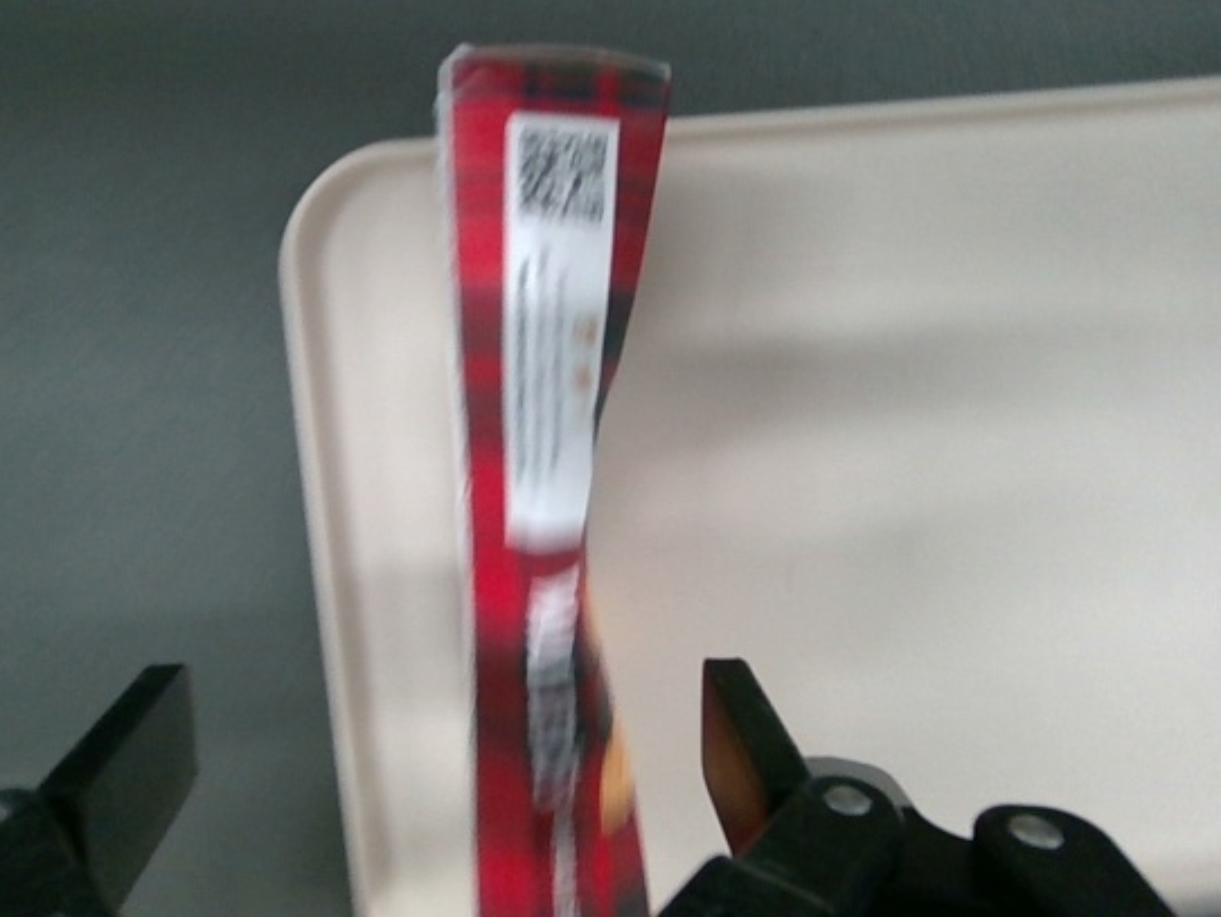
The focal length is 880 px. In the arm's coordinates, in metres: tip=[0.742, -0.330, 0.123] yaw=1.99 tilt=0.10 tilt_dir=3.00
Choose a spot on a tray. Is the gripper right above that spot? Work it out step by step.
Tray: pixel (321, 512)
Going straight down, the gripper lands at: (446, 526)
Error right in the image: about -0.038 m
Error up in the image: about 0.006 m
Image right, in the arm's axes = (cos(yaw), sin(yaw)) = (cos(1.99), sin(1.99)) = (-0.407, 0.913)
Image up, in the arm's axes = (-sin(yaw), cos(yaw)) = (-0.913, -0.407)
Move = error right * image right + error up * image up = -0.038 * (-0.407, 0.913) + 0.006 * (-0.913, -0.407) = (0.010, -0.037) m
Goal = tip + move = (0.742, -0.330) + (0.010, -0.037) = (0.752, -0.367) m
Distance to move = sqrt(0.010^2 + (-0.037)^2) = 0.038 m
Lined up (within 0.02 m)? 0.038 >= 0.02, so no
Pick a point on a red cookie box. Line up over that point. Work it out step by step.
Red cookie box: pixel (541, 399)
Going straight down, the gripper lands at: (446, 526)
Error right in the image: about 0.018 m
Error up in the image: about 0.051 m
Image right, in the arm's axes = (cos(yaw), sin(yaw)) = (cos(1.99), sin(1.99)) = (-0.407, 0.913)
Image up, in the arm's axes = (-sin(yaw), cos(yaw)) = (-0.913, -0.407)
Move = error right * image right + error up * image up = 0.018 * (-0.407, 0.913) + 0.051 * (-0.913, -0.407) = (-0.054, -0.004) m
Goal = tip + move = (0.742, -0.330) + (-0.054, -0.004) = (0.688, -0.334) m
Distance to move = sqrt((-0.054)^2 + (-0.004)^2) = 0.054 m
Lined up to begin with (within 0.02 m)? 0.054 >= 0.02, so no
